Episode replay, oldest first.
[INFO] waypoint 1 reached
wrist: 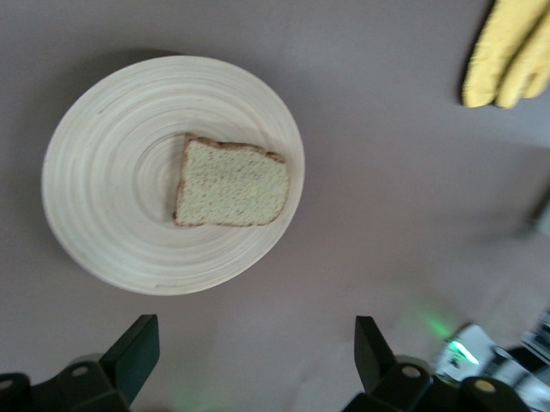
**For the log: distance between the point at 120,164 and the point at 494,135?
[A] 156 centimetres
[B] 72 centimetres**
[B] 72 centimetres

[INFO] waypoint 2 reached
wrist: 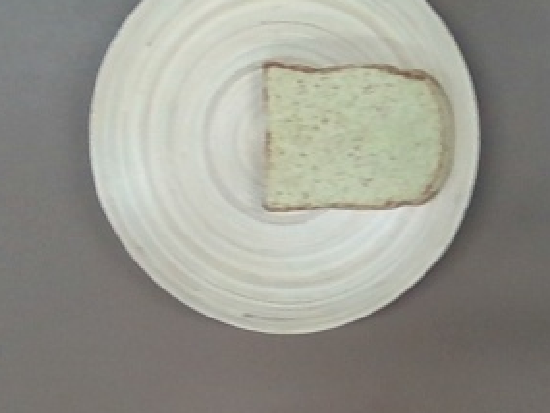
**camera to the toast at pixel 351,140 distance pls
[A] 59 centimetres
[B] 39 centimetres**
[A] 59 centimetres

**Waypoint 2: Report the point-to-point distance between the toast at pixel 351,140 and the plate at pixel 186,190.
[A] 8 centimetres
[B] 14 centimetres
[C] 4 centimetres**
[B] 14 centimetres

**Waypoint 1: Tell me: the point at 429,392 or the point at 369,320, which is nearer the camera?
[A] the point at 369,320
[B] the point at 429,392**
[B] the point at 429,392

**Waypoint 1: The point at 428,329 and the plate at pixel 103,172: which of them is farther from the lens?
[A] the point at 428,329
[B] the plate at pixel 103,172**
[A] the point at 428,329

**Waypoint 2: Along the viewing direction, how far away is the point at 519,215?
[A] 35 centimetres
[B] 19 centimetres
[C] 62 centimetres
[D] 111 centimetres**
[C] 62 centimetres

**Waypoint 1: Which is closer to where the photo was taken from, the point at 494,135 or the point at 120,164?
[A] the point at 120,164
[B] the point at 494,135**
[A] the point at 120,164

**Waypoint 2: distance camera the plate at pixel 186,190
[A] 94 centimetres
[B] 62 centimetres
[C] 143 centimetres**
[B] 62 centimetres

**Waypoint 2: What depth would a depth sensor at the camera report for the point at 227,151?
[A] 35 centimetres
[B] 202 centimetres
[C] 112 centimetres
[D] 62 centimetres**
[D] 62 centimetres

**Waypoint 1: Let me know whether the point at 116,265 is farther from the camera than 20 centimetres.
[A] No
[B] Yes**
[B] Yes

